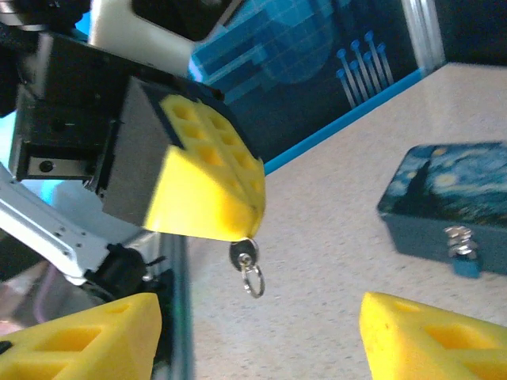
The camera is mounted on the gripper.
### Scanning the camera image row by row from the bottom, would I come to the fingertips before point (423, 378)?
No.

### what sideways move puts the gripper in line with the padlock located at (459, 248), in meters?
I'd say 0.206 m right.

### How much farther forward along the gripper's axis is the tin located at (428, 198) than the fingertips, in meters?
0.230 m or so.

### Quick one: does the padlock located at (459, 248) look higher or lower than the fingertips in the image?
In the image, the padlock located at (459, 248) appears higher than the fingertips.

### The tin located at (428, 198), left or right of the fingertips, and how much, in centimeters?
That's 18.6 cm right.

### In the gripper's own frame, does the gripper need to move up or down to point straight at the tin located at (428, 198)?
The gripper should go down.

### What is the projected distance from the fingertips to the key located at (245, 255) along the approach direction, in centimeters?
The key located at (245, 255) is 2.7 cm ahead.

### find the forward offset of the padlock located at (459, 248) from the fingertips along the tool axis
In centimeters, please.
Estimated 18.8 cm.

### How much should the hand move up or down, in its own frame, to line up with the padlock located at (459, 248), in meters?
The gripper should go 0.116 m down.

